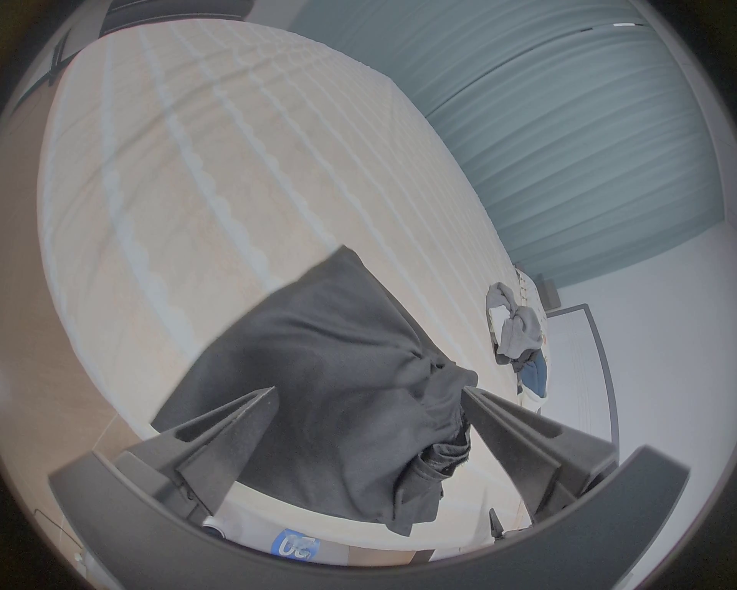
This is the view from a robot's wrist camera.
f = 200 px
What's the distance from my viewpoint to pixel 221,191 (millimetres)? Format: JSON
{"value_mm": 135}
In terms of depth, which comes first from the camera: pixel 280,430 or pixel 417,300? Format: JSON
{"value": "pixel 280,430"}
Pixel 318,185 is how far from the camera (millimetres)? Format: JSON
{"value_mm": 211}
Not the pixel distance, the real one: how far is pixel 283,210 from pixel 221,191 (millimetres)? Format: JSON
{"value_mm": 59}
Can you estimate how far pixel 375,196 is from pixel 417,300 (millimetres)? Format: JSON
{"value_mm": 165}
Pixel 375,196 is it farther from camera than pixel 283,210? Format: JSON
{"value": true}
